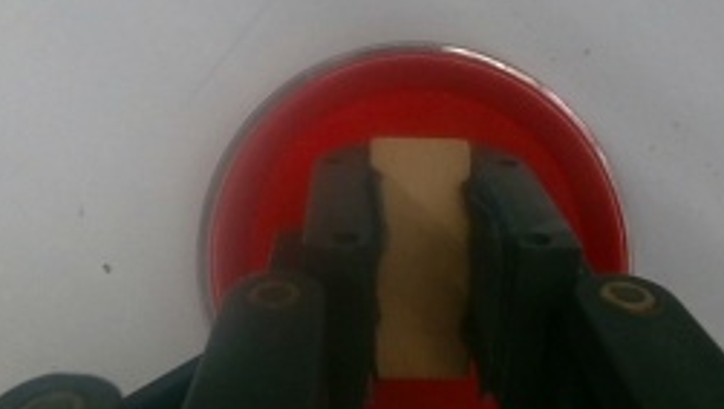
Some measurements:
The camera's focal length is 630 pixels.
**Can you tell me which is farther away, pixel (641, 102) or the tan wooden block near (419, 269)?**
pixel (641, 102)

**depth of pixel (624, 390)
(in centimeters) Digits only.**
6.0

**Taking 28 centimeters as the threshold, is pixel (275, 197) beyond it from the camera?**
No

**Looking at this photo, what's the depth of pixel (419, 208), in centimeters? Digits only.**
9.5

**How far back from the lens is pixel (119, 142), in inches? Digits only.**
5.0

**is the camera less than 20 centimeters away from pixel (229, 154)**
Yes

